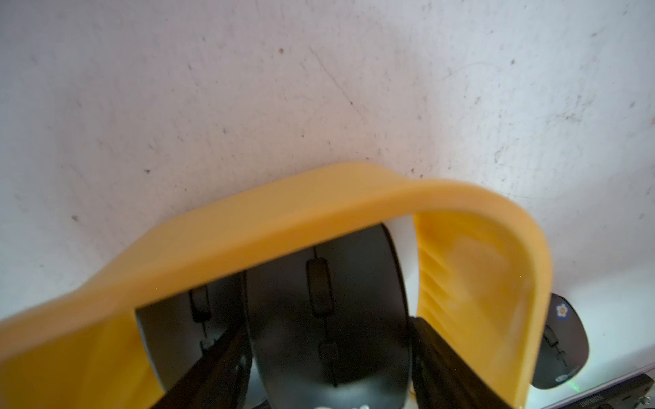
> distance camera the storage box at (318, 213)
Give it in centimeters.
4.4 centimeters
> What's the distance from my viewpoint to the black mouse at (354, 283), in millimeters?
75 millimeters
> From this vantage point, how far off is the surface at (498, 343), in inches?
3.5 inches
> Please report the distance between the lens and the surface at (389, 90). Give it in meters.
0.100 meters
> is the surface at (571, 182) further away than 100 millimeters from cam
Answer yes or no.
yes
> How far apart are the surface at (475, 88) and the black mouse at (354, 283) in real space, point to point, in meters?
0.102 meters
